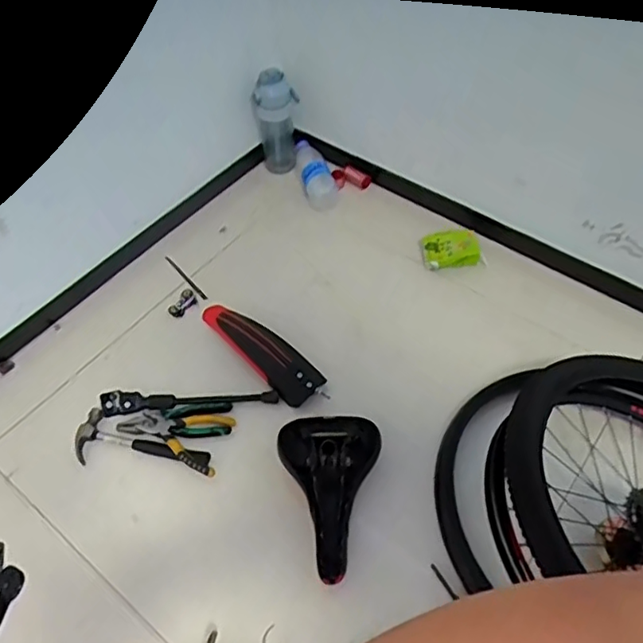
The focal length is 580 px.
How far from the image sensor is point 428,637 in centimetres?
28.0

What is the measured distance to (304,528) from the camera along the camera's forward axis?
84.5 cm

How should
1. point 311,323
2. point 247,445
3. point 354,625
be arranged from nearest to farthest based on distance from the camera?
point 354,625, point 247,445, point 311,323

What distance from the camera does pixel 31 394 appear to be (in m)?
1.006

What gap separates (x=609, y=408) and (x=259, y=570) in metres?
0.600

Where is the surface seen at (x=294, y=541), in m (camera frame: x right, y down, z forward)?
(-0.040, 0.317, 0.840)

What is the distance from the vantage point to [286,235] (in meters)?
1.141

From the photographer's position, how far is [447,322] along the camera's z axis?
110.9 centimetres

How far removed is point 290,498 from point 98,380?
40.6cm

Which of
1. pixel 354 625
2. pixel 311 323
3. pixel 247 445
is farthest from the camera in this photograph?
pixel 311 323

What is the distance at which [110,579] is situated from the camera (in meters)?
0.839

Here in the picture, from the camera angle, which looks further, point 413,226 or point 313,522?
point 413,226

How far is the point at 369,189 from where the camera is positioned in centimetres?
121.5

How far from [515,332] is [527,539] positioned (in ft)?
1.487

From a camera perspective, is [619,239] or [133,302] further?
[133,302]

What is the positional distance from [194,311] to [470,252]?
53.7cm

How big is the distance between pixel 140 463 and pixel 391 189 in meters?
0.710

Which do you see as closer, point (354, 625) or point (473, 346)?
point (354, 625)

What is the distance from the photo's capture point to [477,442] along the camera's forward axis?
3.045 feet

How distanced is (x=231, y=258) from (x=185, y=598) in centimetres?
62.3

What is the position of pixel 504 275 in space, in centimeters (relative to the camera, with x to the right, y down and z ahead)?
(35.3, -8.8, 112.6)

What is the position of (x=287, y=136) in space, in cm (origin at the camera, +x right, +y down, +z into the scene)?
(-7.3, -39.9, 125.6)

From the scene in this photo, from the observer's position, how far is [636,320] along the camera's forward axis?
1.108m
